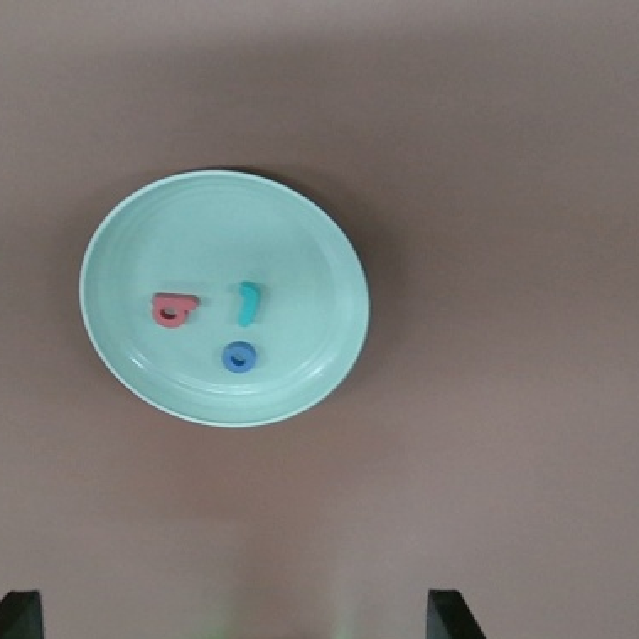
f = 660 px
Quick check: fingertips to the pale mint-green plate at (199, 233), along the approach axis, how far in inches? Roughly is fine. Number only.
11
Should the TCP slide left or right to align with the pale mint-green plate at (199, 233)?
left
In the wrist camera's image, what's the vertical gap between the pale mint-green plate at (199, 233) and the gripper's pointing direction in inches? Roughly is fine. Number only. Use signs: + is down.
-5
